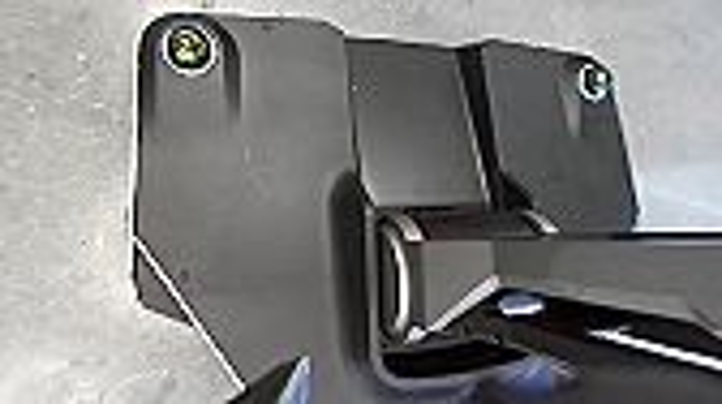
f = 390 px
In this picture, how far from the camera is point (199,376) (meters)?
0.681 m

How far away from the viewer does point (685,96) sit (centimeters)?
108.1 cm

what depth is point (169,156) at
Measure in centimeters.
39.0 cm

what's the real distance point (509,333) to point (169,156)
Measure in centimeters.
34.9 cm

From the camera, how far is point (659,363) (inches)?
7.1 in

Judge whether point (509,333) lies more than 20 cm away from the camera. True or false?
True

